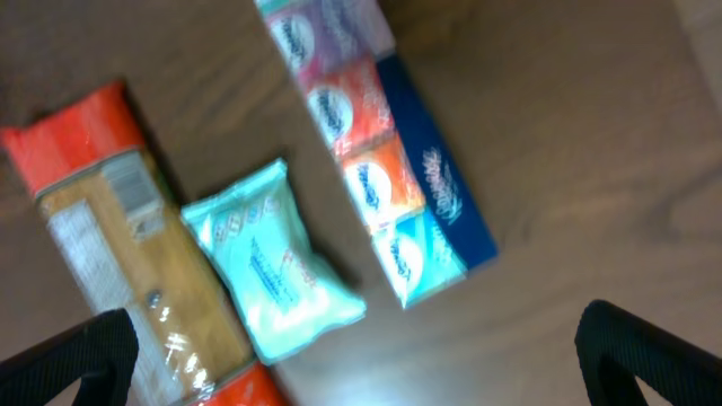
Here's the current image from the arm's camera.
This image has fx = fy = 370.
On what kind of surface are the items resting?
They are resting on a brown surface that has the appearance of wood.
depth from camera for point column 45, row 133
26.0 centimetres.
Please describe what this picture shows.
The picture is a blurry view of several colourful packaged items lying between the two dark tips of a gripper.
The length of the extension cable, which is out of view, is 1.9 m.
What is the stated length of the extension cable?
The stated length of the extension cable is 1.9 m.
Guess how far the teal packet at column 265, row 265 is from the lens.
26.2 centimetres.
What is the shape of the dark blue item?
It is a long, narrow rectangle.
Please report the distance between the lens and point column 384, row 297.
29.4 centimetres.
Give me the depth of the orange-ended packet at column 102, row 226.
25.9 centimetres.
